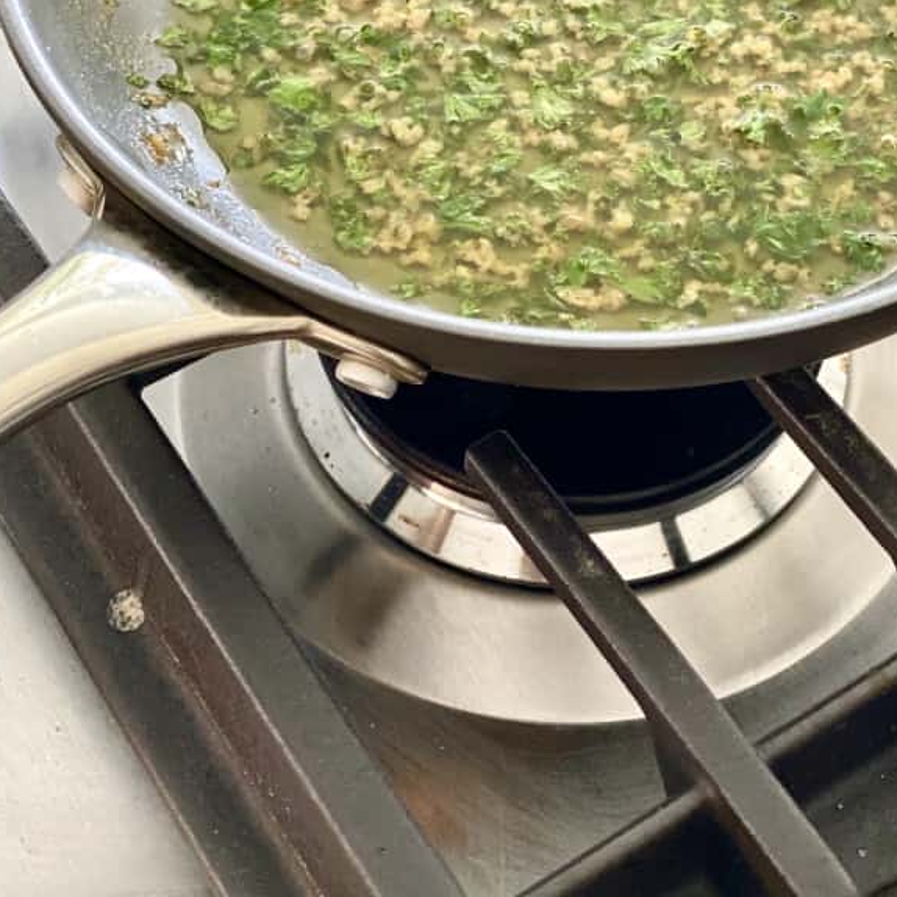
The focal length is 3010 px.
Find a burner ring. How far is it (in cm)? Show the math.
Pixel: (482, 525)
Opposite edges: (324, 469), (774, 516)
Span in the image = sqrt((774 - 324)^2 + (516 - 469)^2) = 452 px
Physical span ≈ 11.3 cm
Distance from the camera = focal length * physical span / span in the image = 3010 * 11.3 / 452 = 75.2 cm
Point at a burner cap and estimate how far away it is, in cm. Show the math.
Pixel: (575, 436)
Opposite edges: (349, 411), (764, 446)
Span in the image = sqrt((764 - 349)^2 + (446 - 411)^2) = 416 px
Physical span ≈ 10.4 cm
Distance from the camera = focal length * physical span / span in the image = 3010 * 10.4 / 416 = 75.2 cm
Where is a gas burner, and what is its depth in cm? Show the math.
Pixel: (582, 447)
Opposite edges: (308, 443), (804, 482)
Span in the image = sqrt((804 - 308)^2 + (482 - 443)^2) = 498 px
Physical span ≈ 12.4 cm
Distance from the camera = focal length * physical span / span in the image = 3010 * 12.4 / 498 = 74.9 cm
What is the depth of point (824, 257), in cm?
78.3
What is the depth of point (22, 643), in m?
0.737
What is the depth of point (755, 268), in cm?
78.2
